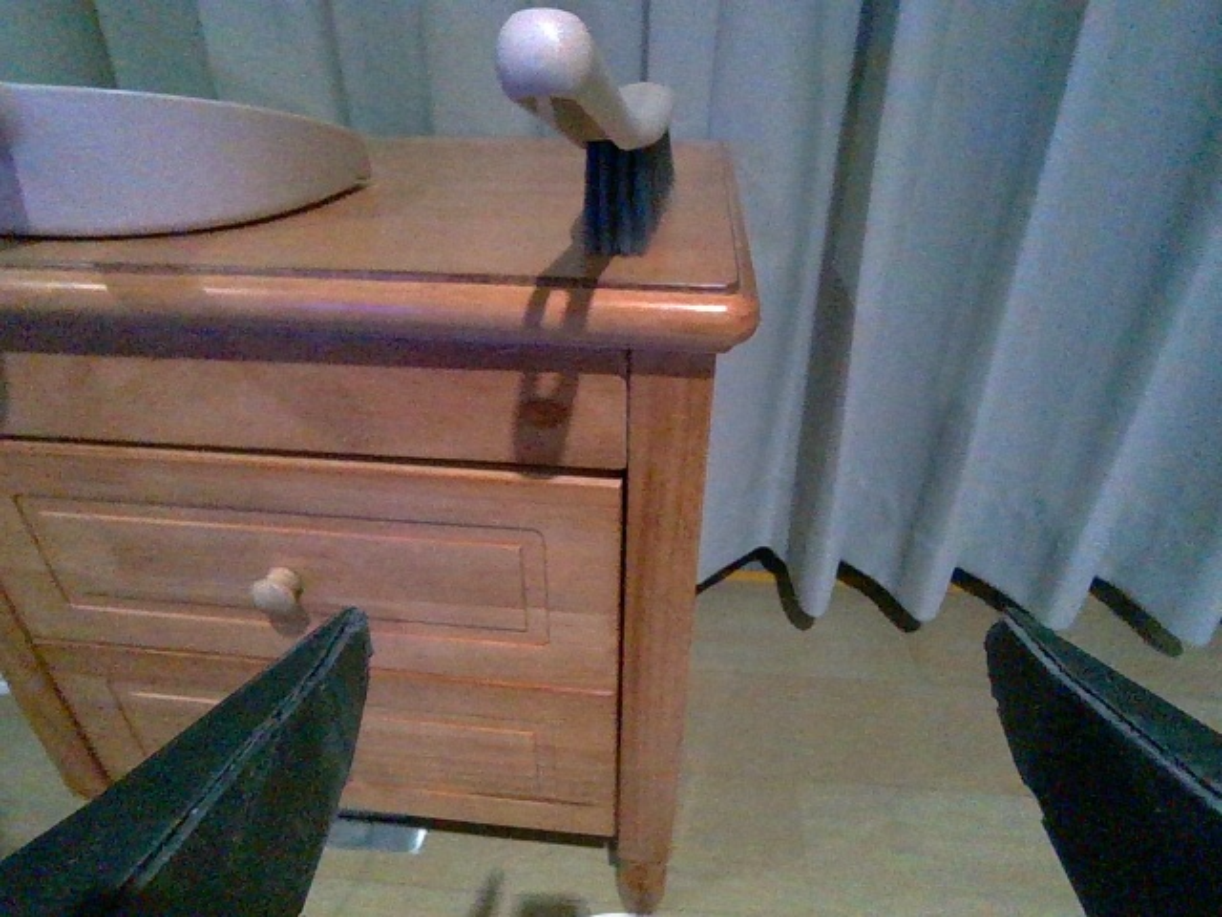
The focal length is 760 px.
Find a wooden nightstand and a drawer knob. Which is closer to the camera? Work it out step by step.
Wooden nightstand: pixel (379, 400), depth ≈ 35.9 cm
Drawer knob: pixel (273, 593), depth ≈ 42.4 cm
Depths: 35.9 < 42.4
Closer to the camera: wooden nightstand
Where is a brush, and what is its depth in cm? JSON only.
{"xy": [621, 180], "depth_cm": 34.1}
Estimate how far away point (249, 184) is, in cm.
39.0
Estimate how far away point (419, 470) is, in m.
0.38
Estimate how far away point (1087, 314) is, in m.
0.72
